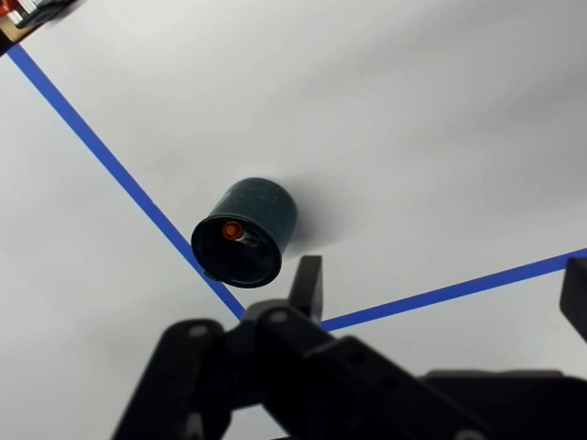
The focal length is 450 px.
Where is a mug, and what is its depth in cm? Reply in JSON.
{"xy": [262, 205], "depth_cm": 50.7}
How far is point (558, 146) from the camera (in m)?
0.480
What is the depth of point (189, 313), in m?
0.722
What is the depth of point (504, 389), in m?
0.092
